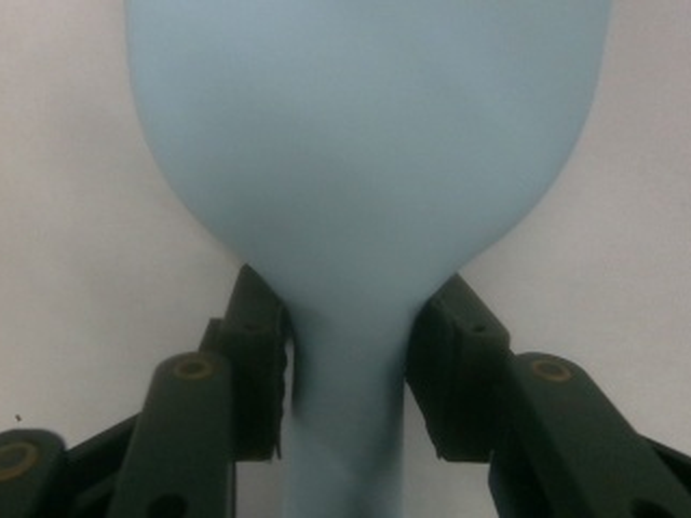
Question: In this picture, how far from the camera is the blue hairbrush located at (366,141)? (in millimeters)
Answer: ~79 mm

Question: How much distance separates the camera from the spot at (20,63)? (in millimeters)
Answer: ~97 mm

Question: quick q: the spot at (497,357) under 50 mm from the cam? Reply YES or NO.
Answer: NO

